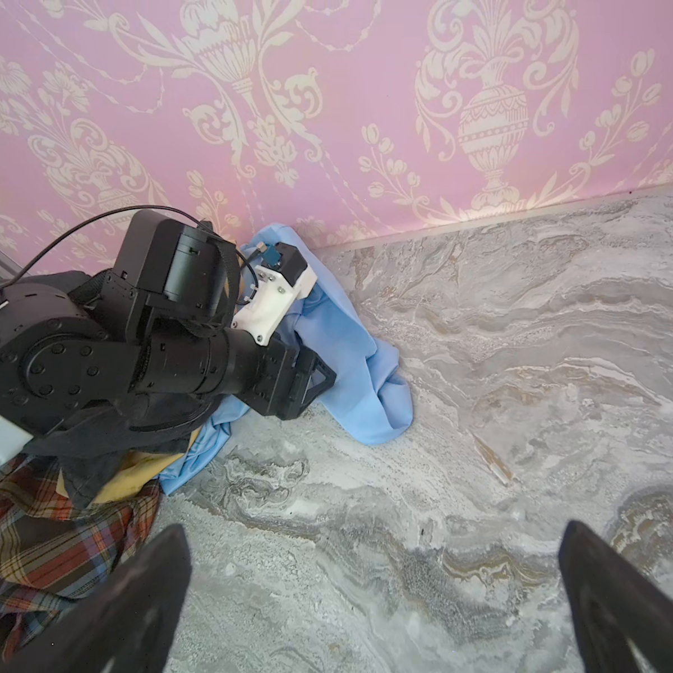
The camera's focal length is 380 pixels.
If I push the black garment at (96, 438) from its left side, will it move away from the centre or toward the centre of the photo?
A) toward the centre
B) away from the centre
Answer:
A) toward the centre
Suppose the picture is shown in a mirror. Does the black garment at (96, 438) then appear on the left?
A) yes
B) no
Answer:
B) no
